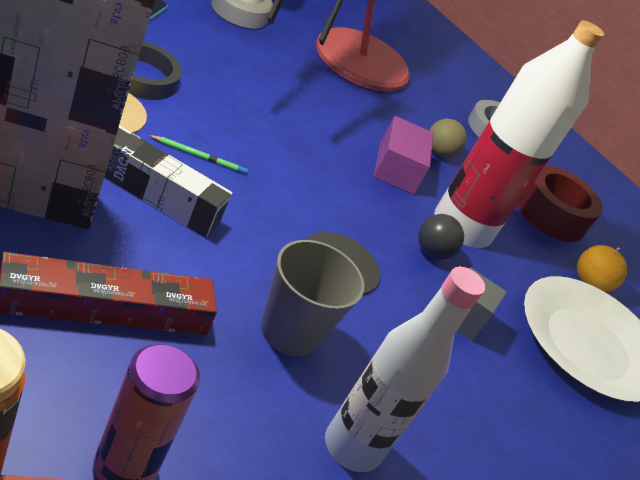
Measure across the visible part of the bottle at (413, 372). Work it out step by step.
Physical size ≈ 5.9 cm
Edges: (378, 349), (436, 387)
Size in the image = √((436 − 378)² + (387 − 349)²) = 69 px
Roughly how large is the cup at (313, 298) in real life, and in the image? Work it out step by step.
Physical size ≈ 11.5 cm
Edges: (299, 355), (328, 245)
Size in the image = √((328 − 299)² + (355 − 245)²) = 114 px
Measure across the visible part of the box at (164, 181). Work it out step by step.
Physical size ≈ 5.8 cm
Edges: (151, 205), (177, 160)
Size in the image = √((177 − 151)² + (205 − 160)²) = 52 px
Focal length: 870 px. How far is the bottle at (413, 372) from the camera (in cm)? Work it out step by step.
Depth = focal length × physical size ÷ size in the image = 870 × 5.9 ÷ 69 = 74.4 cm
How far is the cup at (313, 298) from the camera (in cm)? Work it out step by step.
Depth = focal length × physical size ÷ size in the image = 870 × 11.5 ÷ 114 = 87.8 cm
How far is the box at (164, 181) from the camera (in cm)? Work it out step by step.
Depth = focal length × physical size ÷ size in the image = 870 × 5.8 ÷ 52 = 97.0 cm
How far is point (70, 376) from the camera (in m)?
0.764
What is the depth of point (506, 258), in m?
1.153
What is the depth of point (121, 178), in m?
0.960
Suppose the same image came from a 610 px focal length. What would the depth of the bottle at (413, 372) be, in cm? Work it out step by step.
Depth = focal length × physical size ÷ size in the image = 610 × 5.9 ÷ 69 = 52.2 cm
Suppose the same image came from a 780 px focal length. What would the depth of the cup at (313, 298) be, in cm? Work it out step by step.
Depth = focal length × physical size ÷ size in the image = 780 × 11.5 ÷ 114 = 78.7 cm
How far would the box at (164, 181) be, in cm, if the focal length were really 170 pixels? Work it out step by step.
Depth = focal length × physical size ÷ size in the image = 170 × 5.8 ÷ 52 = 19.0 cm
